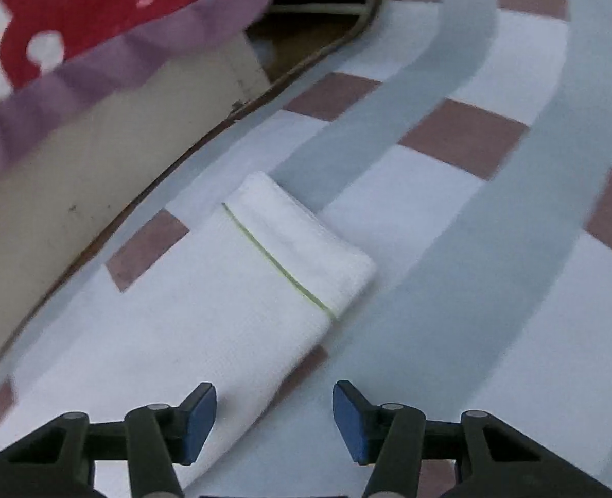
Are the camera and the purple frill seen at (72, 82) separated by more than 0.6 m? no
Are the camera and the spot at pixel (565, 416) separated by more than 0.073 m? yes
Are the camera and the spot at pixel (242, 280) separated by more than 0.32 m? no
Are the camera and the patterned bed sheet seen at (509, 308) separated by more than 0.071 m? yes
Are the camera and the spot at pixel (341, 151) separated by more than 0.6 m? no
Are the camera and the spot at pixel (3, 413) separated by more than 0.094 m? yes
